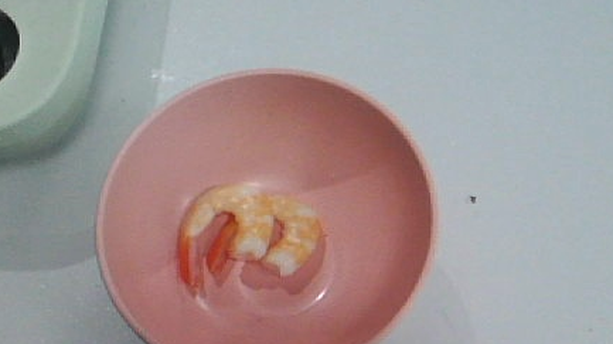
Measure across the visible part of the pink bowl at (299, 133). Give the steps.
True span: about 13.3 cm
Edge pixels: (98, 225), (436, 225)
Span in pixels = 436 - 98 = 338 px
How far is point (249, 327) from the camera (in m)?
0.309
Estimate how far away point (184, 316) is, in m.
0.298
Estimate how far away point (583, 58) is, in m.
0.361
